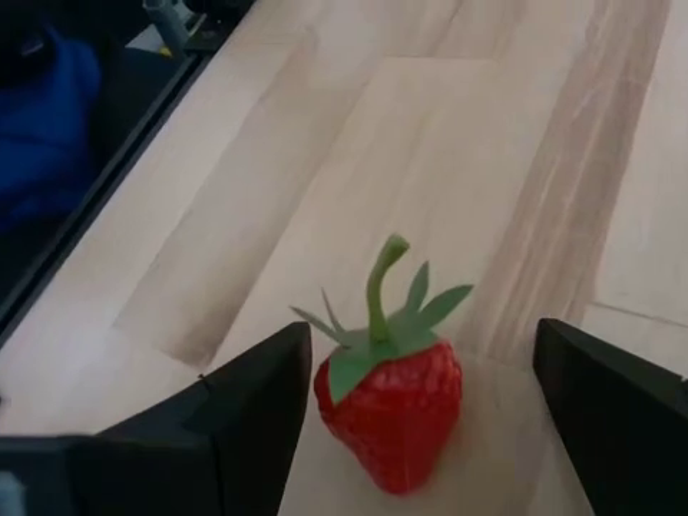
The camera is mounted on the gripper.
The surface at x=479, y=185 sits 11.9 cm from the camera.
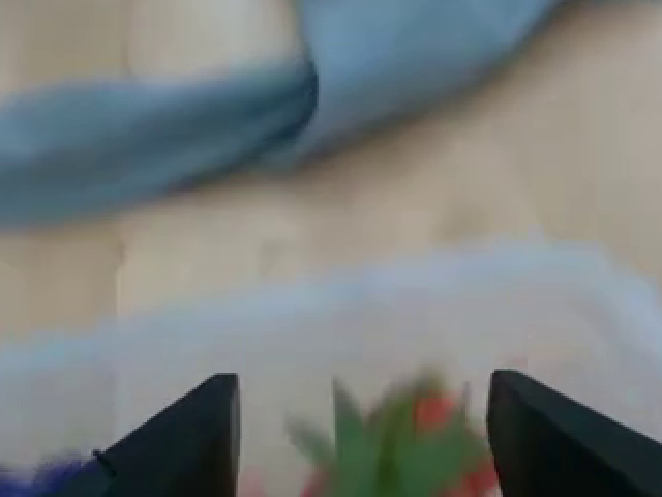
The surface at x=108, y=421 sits 17.8 cm from the camera.
